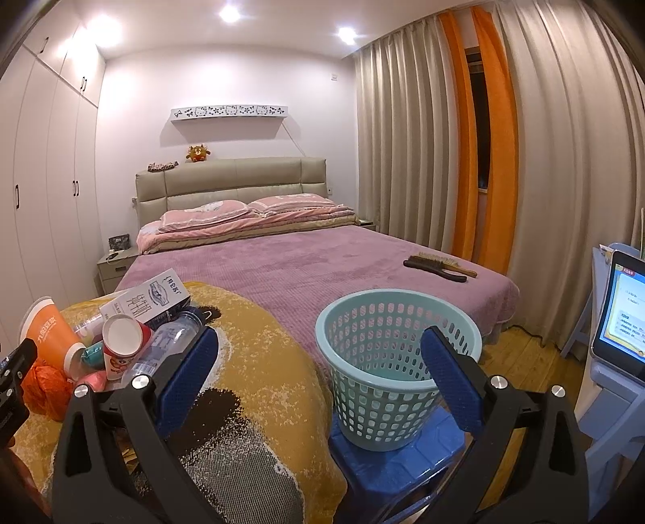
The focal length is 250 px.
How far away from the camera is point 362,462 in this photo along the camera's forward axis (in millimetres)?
357

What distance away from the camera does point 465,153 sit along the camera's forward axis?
1551mm

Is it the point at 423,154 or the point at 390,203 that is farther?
the point at 390,203

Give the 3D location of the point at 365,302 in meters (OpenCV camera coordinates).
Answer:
(0.083, 0.076, 0.466)

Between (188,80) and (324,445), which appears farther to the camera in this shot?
(188,80)

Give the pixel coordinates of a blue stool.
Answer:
[403,472]

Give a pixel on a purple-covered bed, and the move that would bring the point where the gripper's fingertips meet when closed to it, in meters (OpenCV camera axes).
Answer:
(323, 262), offset (0.003, -0.035, 1.048)

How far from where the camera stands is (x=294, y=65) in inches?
84.70

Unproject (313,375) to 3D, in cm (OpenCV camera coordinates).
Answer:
(-1.0, 13.2, 26.8)

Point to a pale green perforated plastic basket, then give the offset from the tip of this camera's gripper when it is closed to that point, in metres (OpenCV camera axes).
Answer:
(387, 387), offset (0.074, 0.107, 0.123)

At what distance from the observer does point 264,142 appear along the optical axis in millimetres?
2305

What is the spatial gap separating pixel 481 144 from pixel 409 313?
1.757 meters

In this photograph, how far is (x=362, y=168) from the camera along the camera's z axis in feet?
8.955

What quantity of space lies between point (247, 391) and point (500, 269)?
73.20 inches

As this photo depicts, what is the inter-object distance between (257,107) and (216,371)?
253.0 centimetres

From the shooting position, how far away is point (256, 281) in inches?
38.00

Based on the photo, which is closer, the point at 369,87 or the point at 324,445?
the point at 324,445

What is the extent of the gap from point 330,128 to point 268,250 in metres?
1.959

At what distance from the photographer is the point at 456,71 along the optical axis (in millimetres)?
1354

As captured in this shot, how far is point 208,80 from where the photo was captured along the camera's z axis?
70.84 inches
